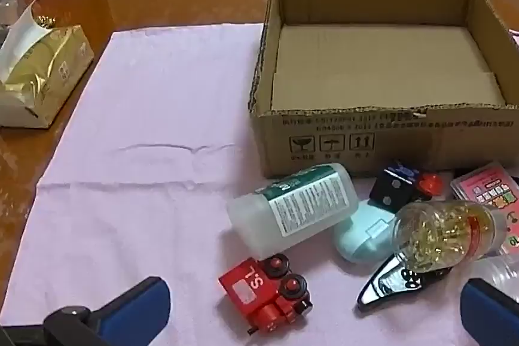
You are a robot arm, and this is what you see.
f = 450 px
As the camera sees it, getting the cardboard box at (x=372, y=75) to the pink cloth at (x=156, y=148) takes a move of 9 inches left, 3 inches down and 2 inches back.
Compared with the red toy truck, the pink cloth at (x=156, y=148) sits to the left in the photo.
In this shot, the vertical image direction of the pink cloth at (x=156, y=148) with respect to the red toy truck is up.
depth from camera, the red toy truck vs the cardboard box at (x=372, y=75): closer
